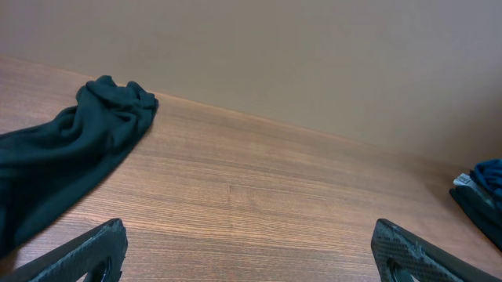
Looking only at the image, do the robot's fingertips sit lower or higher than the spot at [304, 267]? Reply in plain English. In the image, the robot's fingertips appear higher than the spot at [304, 267].
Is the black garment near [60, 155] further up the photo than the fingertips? Yes.
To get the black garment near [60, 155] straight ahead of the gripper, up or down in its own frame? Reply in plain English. For pointing at the black garment near [60, 155], the required vertical shift in the gripper frame is down.
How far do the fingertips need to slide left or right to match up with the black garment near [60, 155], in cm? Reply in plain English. Measured sideways from the fingers, the position of the black garment near [60, 155] is 20.8 centimeters to the left.
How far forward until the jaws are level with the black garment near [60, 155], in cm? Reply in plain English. In the pointing direction, the distance still to close between the jaws and the black garment near [60, 155] is 16.9 centimeters.
